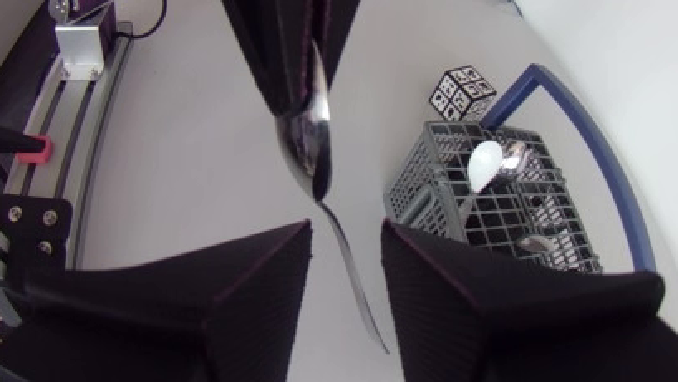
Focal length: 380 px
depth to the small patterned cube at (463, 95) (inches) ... 19
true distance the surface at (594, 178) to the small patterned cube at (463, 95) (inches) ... 12
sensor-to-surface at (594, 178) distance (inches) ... 22
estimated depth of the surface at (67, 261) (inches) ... 10
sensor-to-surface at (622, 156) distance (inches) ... 25
